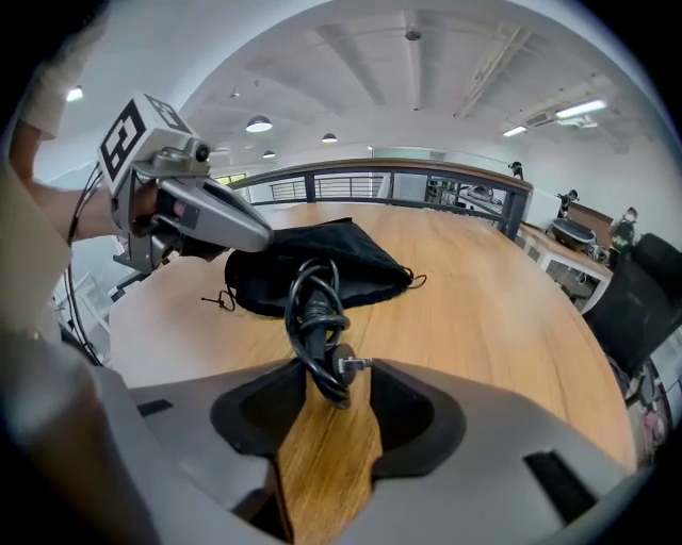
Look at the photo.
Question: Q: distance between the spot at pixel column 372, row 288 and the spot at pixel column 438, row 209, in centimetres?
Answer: 85.9

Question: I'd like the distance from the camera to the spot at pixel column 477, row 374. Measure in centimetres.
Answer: 10.5

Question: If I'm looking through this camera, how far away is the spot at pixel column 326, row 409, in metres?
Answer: 0.097

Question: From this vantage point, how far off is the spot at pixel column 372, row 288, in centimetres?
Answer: 19.1

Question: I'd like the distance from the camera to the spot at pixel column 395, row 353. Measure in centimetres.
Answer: 13.5

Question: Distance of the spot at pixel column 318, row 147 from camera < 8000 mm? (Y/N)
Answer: Y

